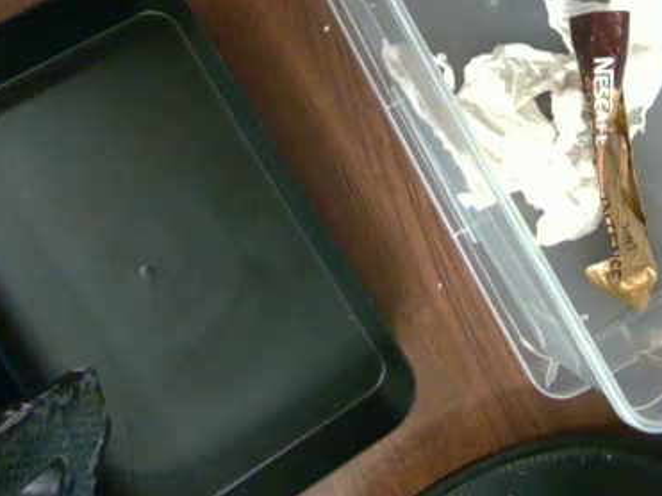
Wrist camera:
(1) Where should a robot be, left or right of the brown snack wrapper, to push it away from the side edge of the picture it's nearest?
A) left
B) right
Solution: B)
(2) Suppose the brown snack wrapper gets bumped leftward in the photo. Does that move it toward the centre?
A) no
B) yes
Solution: B)
